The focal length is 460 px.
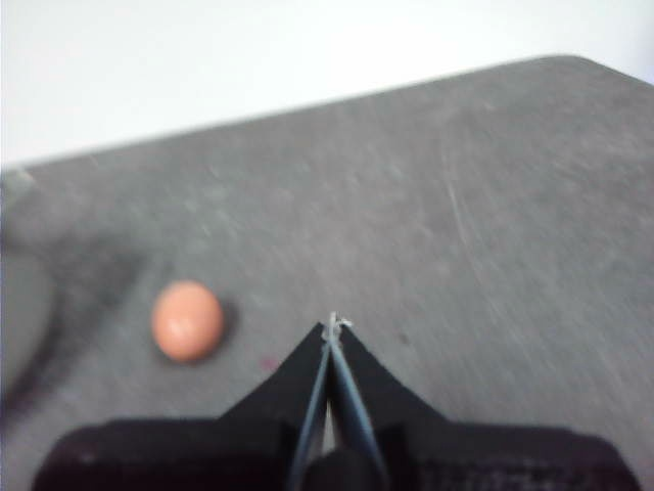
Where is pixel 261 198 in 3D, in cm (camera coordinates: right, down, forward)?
(-8.0, -4.9, 49.6)

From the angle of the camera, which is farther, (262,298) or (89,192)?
(89,192)

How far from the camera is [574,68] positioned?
0.669 meters

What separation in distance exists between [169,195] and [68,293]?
17.4 centimetres

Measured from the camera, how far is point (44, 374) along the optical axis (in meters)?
0.327

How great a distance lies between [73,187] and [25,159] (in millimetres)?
204

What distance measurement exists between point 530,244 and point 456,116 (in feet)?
0.970

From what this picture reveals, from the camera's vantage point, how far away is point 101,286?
1.339 feet

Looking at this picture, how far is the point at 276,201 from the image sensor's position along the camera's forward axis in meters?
0.488

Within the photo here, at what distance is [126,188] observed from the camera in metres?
0.585

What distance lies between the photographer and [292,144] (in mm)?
613

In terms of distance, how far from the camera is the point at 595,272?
0.316m

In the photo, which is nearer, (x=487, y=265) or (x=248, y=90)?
(x=487, y=265)

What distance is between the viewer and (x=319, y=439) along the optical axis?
10.5 centimetres

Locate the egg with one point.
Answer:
(186, 319)

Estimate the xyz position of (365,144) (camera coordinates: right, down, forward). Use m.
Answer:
(0.037, -0.123, 0.571)

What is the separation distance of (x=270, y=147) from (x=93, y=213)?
229 millimetres

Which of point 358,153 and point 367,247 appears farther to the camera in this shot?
point 358,153
